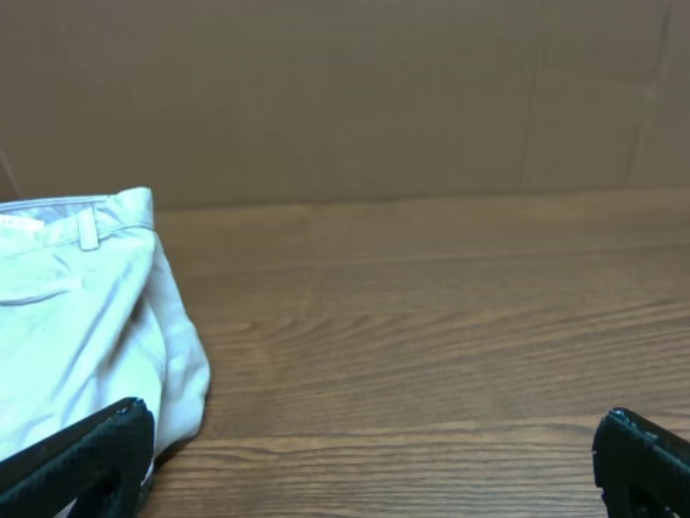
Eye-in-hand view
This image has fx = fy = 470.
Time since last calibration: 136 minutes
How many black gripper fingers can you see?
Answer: Two fingers
Depth to the shorts near (32,333), please. (Unit: cm)
Answer: 28.4
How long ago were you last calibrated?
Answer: 136 minutes ago
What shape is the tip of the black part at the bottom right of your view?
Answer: The tip is rounded.
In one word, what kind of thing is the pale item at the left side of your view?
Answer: Clothing
